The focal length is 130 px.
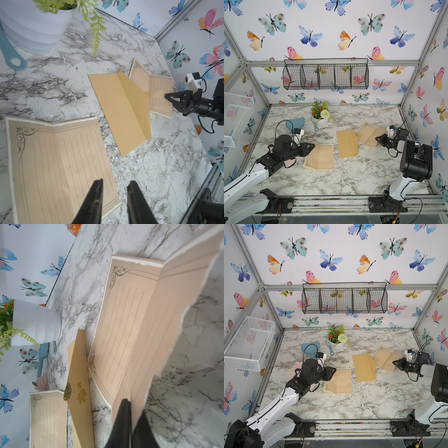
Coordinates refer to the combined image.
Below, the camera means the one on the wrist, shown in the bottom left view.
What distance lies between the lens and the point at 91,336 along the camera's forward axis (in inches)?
9.72

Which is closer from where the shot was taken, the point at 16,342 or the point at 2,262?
the point at 16,342

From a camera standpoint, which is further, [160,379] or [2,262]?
[2,262]

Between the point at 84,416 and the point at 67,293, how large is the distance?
0.310 meters

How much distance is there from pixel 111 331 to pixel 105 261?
0.392 ft

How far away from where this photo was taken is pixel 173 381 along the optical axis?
4.23 inches

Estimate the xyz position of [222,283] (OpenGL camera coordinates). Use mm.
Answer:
(79, 35, -81)

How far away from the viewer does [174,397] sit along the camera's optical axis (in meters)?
0.106

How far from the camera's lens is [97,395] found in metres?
0.216

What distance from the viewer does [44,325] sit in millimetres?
392

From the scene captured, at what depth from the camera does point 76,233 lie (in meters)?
0.397

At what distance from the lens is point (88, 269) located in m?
0.273

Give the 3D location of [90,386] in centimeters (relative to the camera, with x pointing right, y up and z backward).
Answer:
(-3.7, -8.6, -23.7)

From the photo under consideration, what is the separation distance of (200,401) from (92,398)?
0.600 ft

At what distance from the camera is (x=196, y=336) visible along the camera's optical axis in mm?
94

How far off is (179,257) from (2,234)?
1.723 ft

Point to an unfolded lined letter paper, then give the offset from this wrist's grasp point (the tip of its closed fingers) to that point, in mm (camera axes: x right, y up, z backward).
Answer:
(127, 317), offset (8, 73, -65)

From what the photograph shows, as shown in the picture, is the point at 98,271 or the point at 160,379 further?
the point at 98,271
